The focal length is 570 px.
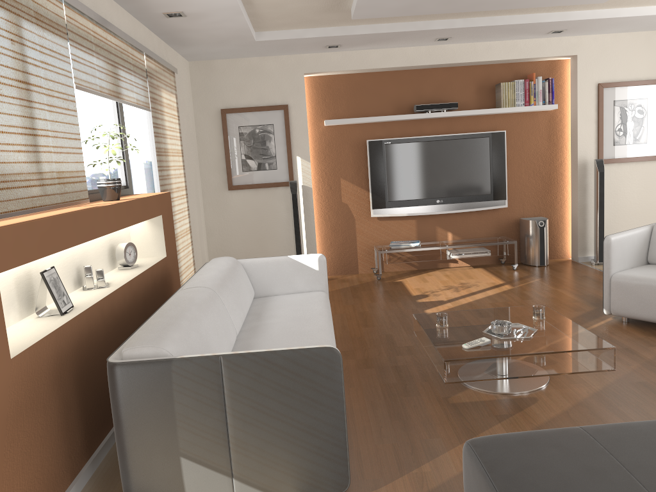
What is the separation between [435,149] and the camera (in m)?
6.48

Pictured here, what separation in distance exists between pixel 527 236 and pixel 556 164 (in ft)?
3.06

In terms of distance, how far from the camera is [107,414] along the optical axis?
2918mm

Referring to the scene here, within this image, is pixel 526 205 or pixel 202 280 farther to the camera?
pixel 526 205

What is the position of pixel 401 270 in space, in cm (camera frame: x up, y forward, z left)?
(-29, 677, -88)

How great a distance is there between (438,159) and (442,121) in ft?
1.48

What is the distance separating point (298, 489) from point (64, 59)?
236cm

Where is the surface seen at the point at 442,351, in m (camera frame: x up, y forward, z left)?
(-0.57, 3.07, -0.62)

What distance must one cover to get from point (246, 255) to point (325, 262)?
229cm

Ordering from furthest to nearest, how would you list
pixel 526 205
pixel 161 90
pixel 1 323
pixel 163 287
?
1. pixel 526 205
2. pixel 161 90
3. pixel 163 287
4. pixel 1 323

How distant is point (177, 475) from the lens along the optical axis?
2220 mm

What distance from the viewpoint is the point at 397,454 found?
2622 millimetres

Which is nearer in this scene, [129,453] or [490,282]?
[129,453]

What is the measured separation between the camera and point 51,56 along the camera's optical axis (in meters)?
2.75

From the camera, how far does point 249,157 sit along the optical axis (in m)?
6.27

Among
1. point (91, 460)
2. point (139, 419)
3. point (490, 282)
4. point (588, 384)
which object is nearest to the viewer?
point (139, 419)

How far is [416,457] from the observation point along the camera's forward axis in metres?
2.59

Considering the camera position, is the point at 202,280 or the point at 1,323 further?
the point at 202,280

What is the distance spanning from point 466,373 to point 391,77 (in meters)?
4.26

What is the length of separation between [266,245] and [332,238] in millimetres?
797

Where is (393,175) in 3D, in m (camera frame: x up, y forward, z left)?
(0.80, 6.51, -0.75)

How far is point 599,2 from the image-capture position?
15.6 feet

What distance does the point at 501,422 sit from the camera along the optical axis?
286 cm
